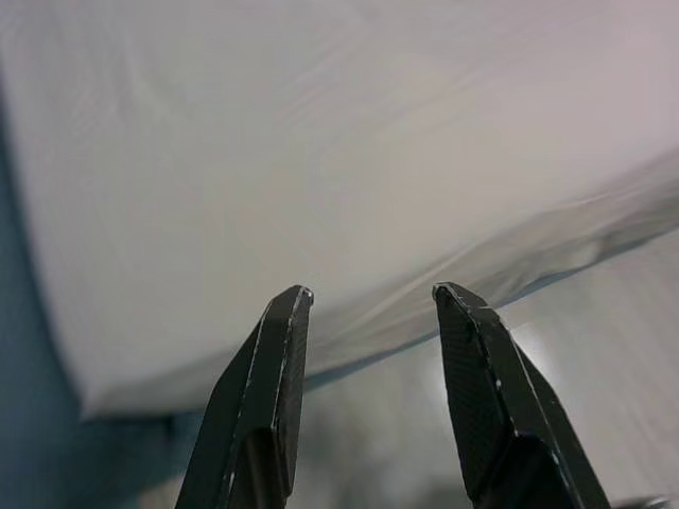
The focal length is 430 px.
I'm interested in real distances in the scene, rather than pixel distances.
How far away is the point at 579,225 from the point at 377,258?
0.215m

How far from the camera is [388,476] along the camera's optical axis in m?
0.764

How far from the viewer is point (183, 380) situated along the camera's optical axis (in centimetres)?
38.7

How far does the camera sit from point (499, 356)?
79mm

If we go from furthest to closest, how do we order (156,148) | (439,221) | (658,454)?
(658,454) > (156,148) > (439,221)

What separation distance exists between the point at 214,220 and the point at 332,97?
17.0 centimetres

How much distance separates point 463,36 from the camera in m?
0.436

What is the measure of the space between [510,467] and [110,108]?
0.528 m

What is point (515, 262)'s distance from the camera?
1.446 feet

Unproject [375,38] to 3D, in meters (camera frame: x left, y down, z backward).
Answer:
(-0.033, -0.224, -0.453)

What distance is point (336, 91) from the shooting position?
1.434 feet

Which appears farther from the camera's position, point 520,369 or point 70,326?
point 70,326

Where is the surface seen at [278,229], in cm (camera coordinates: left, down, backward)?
(5.9, -2.0, -39.2)

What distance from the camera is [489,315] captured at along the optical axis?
0.088m

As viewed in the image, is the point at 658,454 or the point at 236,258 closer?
the point at 236,258

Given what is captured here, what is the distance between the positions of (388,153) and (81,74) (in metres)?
0.377

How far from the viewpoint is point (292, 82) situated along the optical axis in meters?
0.450

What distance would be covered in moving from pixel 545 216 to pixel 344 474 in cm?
59.8

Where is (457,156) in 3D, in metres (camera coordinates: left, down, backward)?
(-0.104, -0.087, -0.394)

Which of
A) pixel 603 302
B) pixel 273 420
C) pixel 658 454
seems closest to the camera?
pixel 273 420

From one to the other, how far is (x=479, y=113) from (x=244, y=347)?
38.3cm

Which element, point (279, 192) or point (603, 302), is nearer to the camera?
point (279, 192)

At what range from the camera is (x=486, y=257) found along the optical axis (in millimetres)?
410
